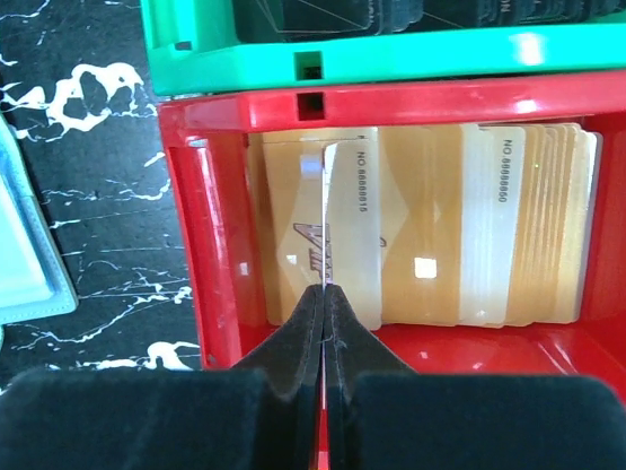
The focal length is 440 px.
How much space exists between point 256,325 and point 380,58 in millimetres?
124

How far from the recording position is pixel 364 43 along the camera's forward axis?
0.11 m

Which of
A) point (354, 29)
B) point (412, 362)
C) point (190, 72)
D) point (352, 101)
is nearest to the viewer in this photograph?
point (352, 101)

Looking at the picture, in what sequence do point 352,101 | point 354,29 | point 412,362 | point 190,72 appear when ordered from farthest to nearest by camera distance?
point 412,362 → point 354,29 → point 190,72 → point 352,101

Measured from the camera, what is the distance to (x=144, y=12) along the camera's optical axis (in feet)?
0.48

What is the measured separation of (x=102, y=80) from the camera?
0.610 feet

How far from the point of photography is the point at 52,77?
18.6 cm

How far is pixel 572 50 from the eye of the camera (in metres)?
0.10

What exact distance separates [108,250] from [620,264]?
0.22 metres

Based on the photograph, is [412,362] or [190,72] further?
[412,362]

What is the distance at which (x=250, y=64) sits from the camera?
10.8 centimetres

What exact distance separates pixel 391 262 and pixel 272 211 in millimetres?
56

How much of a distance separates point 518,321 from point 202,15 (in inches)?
6.90

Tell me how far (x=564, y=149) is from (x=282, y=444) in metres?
0.17

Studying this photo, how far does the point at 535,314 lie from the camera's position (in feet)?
0.64

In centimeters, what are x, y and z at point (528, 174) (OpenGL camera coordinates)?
(8.5, 2.4, -17.0)

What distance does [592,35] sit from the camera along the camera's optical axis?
10.4cm

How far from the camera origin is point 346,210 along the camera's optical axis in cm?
18.5

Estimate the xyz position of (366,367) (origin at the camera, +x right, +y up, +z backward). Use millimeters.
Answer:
(10, -24, -80)

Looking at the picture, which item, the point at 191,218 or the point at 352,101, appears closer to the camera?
the point at 352,101

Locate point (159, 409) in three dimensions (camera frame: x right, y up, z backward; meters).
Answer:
(-0.011, -0.013, -0.032)

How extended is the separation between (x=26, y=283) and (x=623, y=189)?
0.25m

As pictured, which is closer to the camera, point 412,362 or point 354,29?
point 354,29
